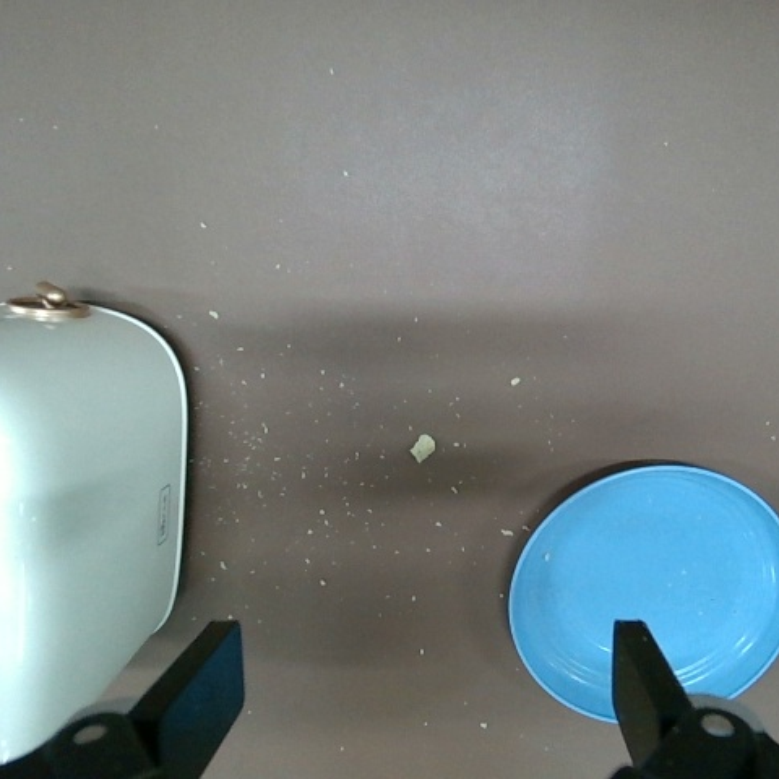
From the camera's viewpoint, is the toaster to the left of the gripper?
Yes.

Toward the blue plate near 671,547 in the image: is the toaster moved up or down?
Down.

To be at the toaster, must the blue plate near 671,547 go farther from the camera or closer to it?
Closer.

